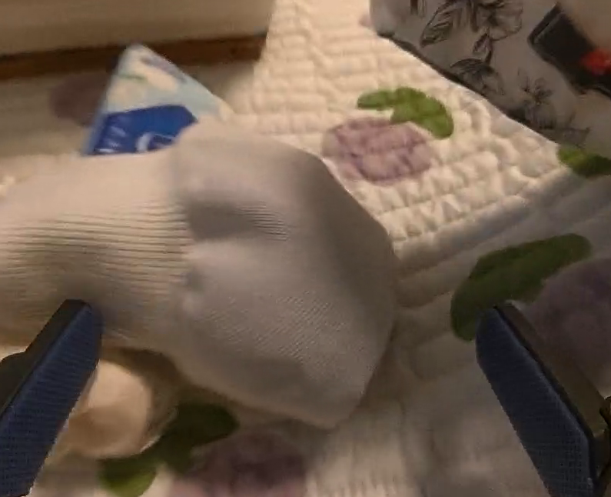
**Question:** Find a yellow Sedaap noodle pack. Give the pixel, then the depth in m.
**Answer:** no yellow Sedaap noodle pack visible

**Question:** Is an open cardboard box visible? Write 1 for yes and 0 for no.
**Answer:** 0

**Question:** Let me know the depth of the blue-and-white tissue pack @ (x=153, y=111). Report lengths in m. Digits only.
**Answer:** 0.171

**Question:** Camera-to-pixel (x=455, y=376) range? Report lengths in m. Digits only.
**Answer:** 0.144

